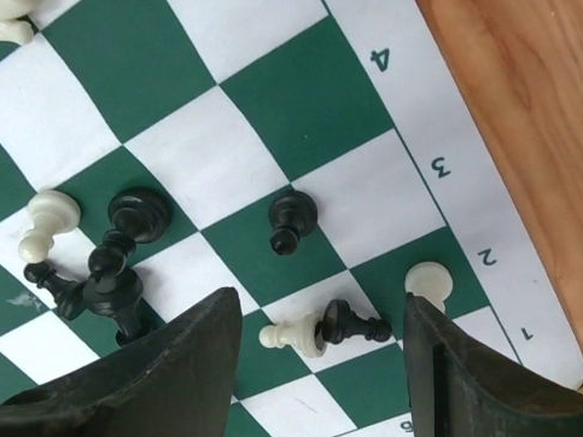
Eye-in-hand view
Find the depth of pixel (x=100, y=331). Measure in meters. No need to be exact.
Around 0.21 meters.

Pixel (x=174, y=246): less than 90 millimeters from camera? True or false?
False.

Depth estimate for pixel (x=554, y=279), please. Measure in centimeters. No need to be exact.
Around 17 centimeters.

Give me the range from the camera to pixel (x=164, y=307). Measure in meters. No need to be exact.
Around 0.20 meters.

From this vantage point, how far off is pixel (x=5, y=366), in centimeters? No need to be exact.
Around 23 centimeters.

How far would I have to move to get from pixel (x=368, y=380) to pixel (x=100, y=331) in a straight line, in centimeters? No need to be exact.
Around 11 centimeters.

